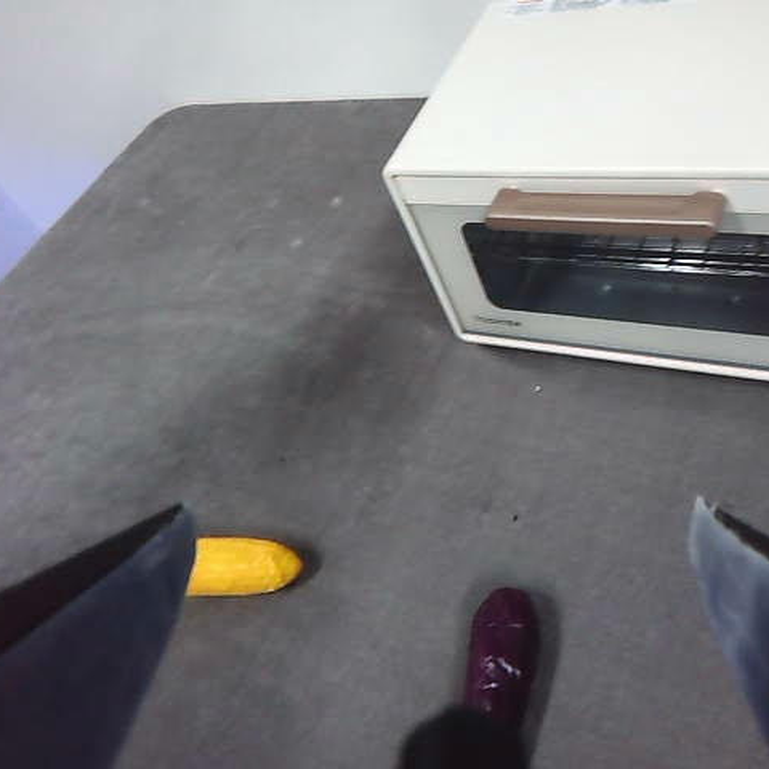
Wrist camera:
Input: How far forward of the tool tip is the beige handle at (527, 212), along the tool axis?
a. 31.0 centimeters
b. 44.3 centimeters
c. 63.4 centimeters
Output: a.
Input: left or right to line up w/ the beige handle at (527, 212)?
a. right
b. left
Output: a.
